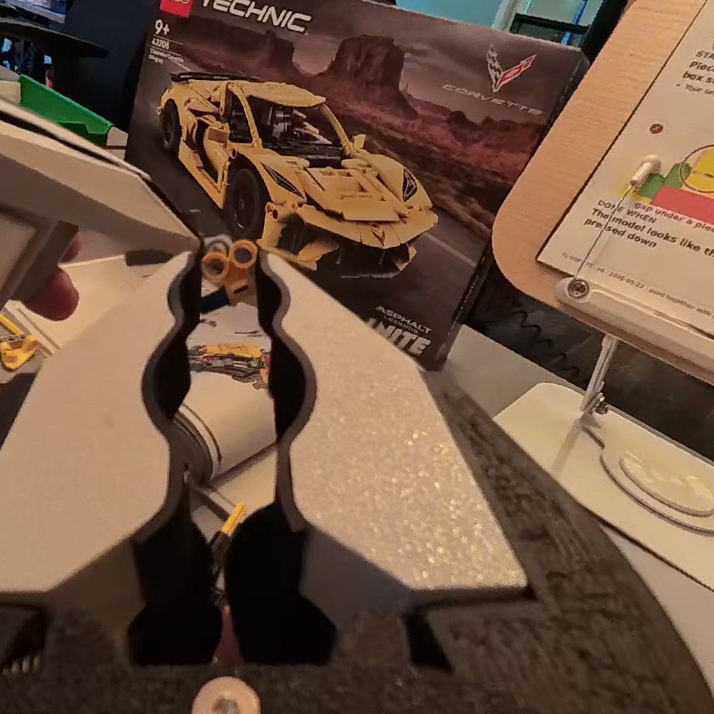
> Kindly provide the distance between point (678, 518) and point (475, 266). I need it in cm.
About 21.6 centimetres, straight-line.
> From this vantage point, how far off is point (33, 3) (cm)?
About 276.5 centimetres from the camera.
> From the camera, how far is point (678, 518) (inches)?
Depth: 17.7 inches.
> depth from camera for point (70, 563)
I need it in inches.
Maybe 2.4 inches.
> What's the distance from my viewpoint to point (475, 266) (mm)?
About 470 millimetres.
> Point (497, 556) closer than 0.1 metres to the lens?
Yes.
